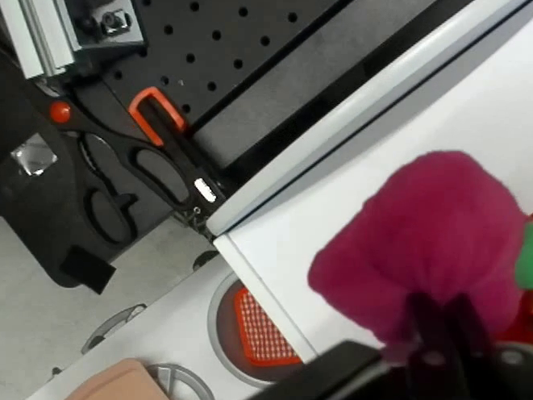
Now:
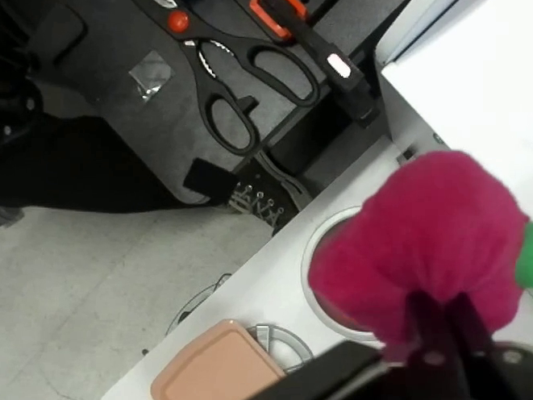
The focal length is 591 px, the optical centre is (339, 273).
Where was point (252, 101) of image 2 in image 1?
[131, 198]
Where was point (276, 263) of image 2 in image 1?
[182, 308]
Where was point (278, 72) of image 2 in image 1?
[158, 173]
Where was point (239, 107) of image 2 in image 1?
[117, 203]
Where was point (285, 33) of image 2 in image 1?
[160, 143]
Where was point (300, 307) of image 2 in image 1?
[203, 352]
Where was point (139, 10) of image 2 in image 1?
[23, 93]
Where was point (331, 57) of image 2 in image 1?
[198, 182]
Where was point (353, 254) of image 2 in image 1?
moved
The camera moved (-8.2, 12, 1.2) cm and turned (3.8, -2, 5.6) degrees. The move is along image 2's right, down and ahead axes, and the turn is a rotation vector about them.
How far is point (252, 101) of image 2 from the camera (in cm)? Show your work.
Same point in image 1: (131, 198)
Lens distortion: small
Without the rotation = (131, 198) rotated by (-3.8, 2, -5.6) degrees = (151, 257)
Disparity in y = 257 - 101 = 156 px
Pixels from centre = 257 - 273 = -16 px
Depth = (focal length * move down - pixels from centre * move ahead) / disparity = (591 * 12 - (-16) * 1.2) / 156 = (7092 - (-19.2)) / 156 = 7111.2 / 156 = 45.6 cm
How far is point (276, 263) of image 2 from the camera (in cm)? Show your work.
Same point in image 1: (182, 308)
Lens distortion: small
Without the rotation = (182, 308) rotated by (-3.8, 2, -5.6) degrees = (209, 361)
Disparity in y = 361 - 263 = 98 px
Pixels from centre = 361 - 273 = 88 px
Depth = (focal length * move down - pixels from centre * move ahead) / disparity = (591 * 12 - 88 * 1.2) / 98 = (7092 - 105.6) / 98 = 6986.4 / 98 = 71.3 cm
